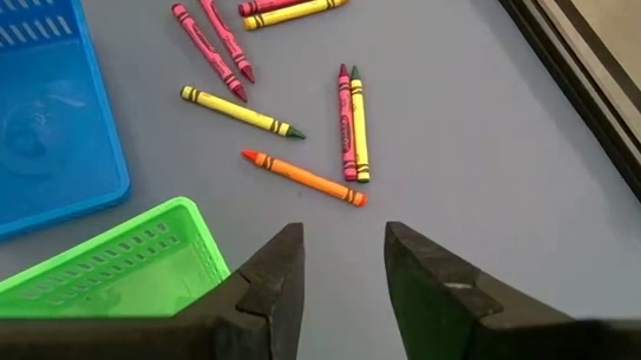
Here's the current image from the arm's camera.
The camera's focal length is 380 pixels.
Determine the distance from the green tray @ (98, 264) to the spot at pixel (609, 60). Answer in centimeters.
Approximately 190.9 cm.
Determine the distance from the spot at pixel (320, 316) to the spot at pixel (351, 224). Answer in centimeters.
Approximately 6.4 cm.
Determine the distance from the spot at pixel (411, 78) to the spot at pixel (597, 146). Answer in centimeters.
Approximately 16.7 cm.
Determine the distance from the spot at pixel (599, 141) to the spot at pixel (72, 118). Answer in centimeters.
Approximately 40.2 cm.
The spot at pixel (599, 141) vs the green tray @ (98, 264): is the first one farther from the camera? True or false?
true
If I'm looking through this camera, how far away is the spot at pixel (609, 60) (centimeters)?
153.6 cm.
